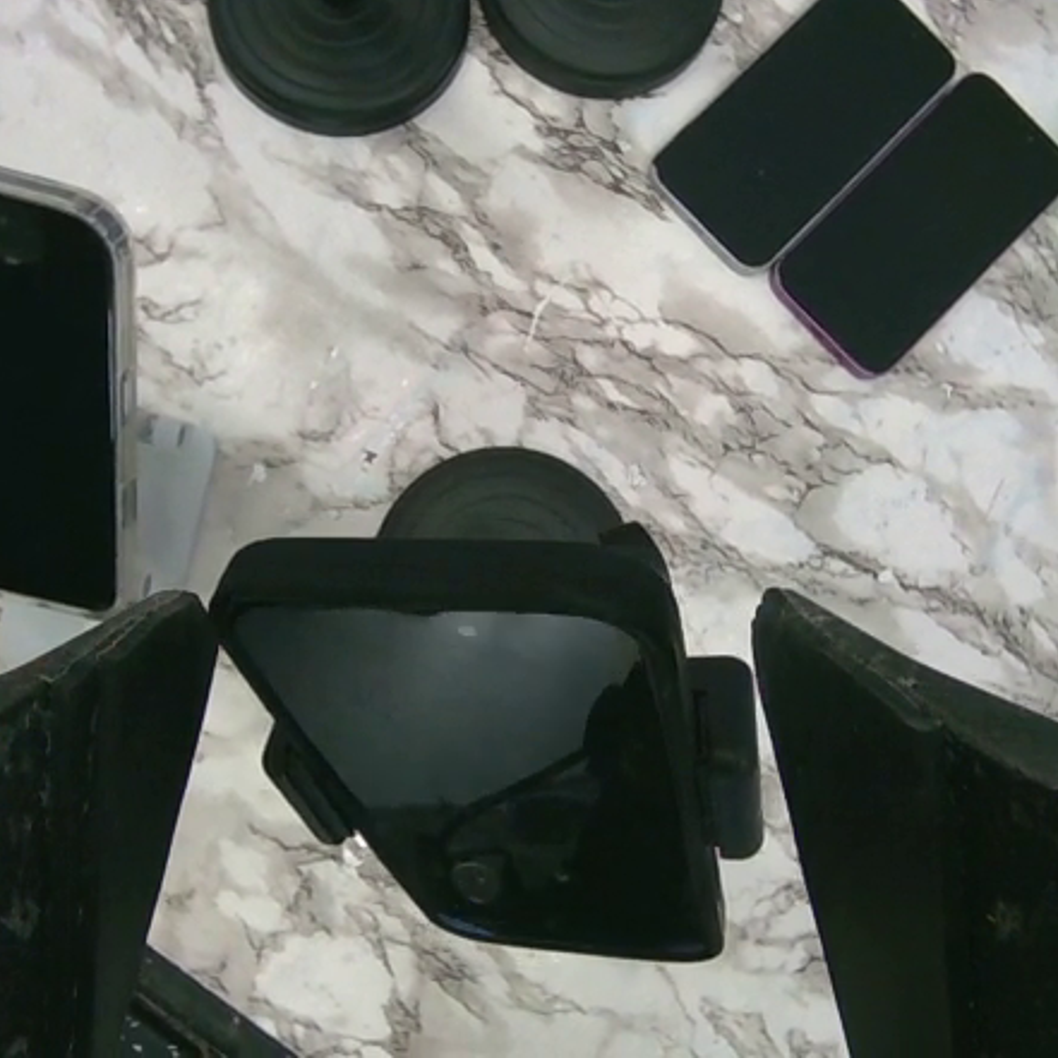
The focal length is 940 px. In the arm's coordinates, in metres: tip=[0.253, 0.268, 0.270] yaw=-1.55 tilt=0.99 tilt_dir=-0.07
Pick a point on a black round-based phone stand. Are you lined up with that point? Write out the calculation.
Black round-based phone stand: at (339, 3)
Going straight down, the gripper lands at: (476, 612)
Error right in the picture ≈ -0.037 m
Error up in the picture ≈ 0.250 m
Picture right, in the arm's axes = (cos(yaw), sin(yaw)) = (cos(-1.55), sin(-1.55)) = (0.021, -1.000)
Picture up, in the arm's axes = (-sin(yaw), cos(yaw)) = (1.000, 0.021)
Move = error right × picture right + error up × picture up = -0.037 × (0.021, -1.000) + 0.250 × (1.000, 0.021) = (0.249, 0.042) m
New position = tip + move = (0.253, 0.268) + (0.249, 0.042) = (0.502, 0.310) m
Distance to move = √(0.249² + 0.042²) = 0.253 m
Lined up (within 0.02 m)? 0.253 ≥ 0.02, so no
